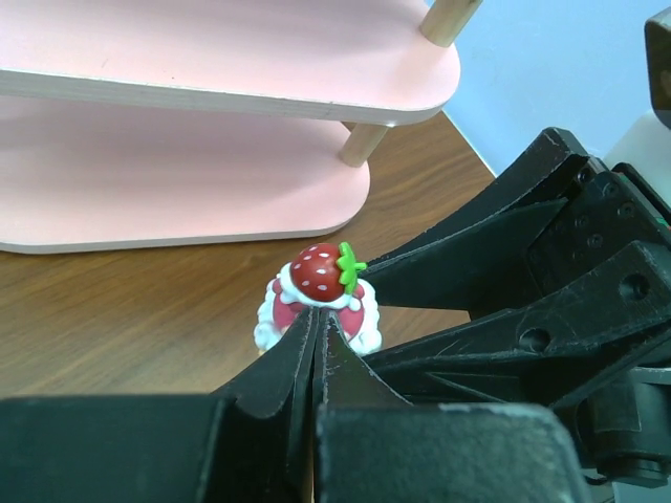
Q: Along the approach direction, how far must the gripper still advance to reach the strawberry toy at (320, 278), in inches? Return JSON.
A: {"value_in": 0.2}
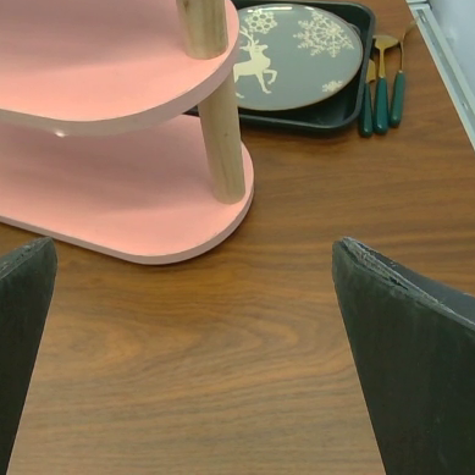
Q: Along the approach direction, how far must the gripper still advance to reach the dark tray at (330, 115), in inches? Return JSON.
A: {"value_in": 12.5}
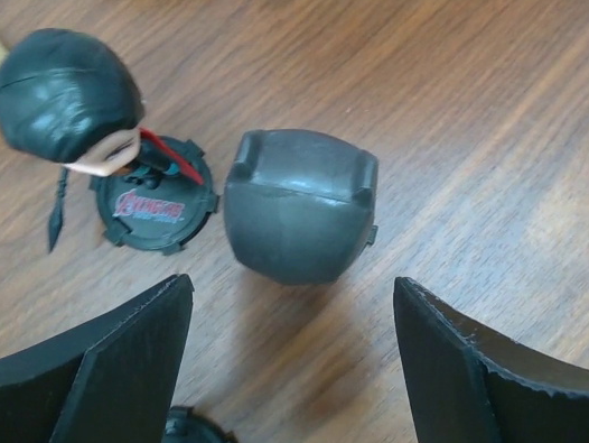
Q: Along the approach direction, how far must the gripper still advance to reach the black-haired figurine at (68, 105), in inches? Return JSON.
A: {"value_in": 0.8}
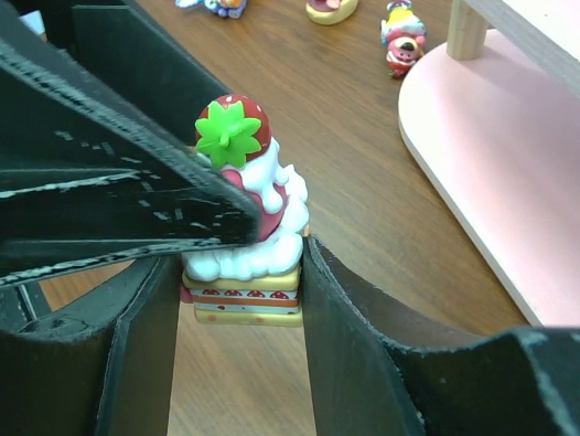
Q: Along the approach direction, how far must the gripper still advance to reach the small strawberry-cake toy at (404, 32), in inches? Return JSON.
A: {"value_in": 11.8}
